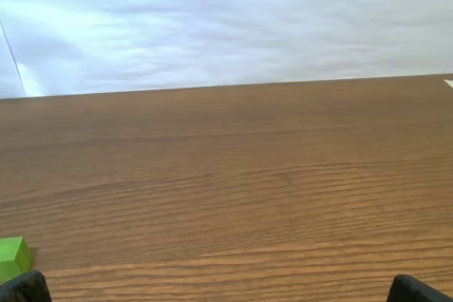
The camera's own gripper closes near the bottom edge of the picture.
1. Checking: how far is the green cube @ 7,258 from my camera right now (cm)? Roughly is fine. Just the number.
29
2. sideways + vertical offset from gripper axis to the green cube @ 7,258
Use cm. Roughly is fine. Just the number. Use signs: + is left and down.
18, 11
